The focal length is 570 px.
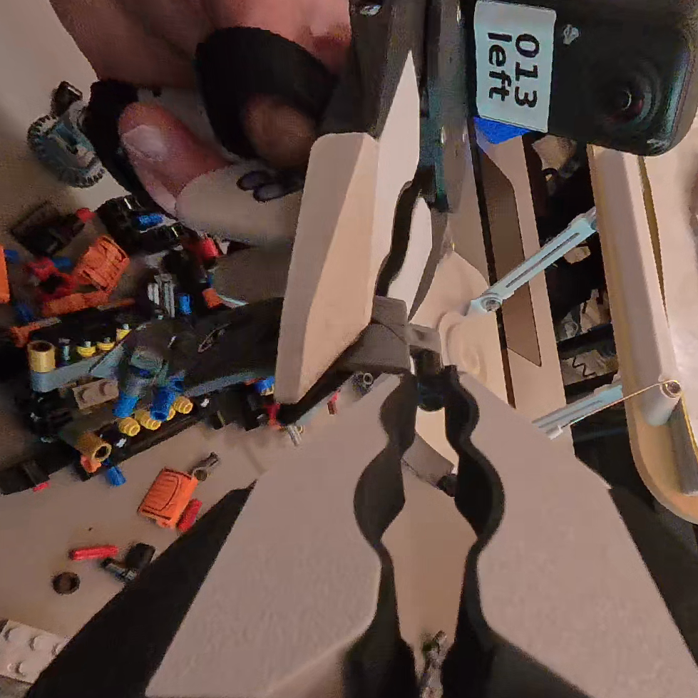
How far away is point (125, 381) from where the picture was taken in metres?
0.17

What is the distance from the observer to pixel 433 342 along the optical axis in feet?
0.47

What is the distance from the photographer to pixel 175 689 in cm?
6.3

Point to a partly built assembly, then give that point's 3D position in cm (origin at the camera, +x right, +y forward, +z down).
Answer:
(132,378), at (-5.6, 16.5, 1.0)

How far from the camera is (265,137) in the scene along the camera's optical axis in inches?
6.49

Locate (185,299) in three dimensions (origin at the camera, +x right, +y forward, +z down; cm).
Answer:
(-6.8, 26.9, -1.8)

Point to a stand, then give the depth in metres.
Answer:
(636, 267), 0.358 metres

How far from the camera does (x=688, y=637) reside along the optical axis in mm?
61

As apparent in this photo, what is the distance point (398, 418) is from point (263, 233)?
0.208 feet

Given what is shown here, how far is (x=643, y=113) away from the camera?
0.19 m

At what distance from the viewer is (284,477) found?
9.7cm

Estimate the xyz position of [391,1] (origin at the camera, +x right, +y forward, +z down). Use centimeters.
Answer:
(1.2, 15.3, -8.2)

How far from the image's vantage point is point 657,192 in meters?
0.38

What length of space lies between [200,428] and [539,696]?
0.788 feet

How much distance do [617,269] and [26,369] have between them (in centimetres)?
33.8
